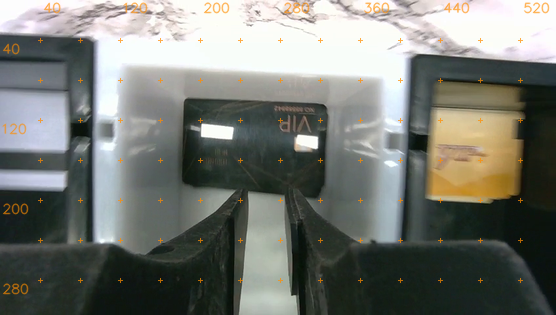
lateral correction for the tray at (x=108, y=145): left
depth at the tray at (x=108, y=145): 10.9 cm
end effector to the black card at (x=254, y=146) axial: 4.1 cm
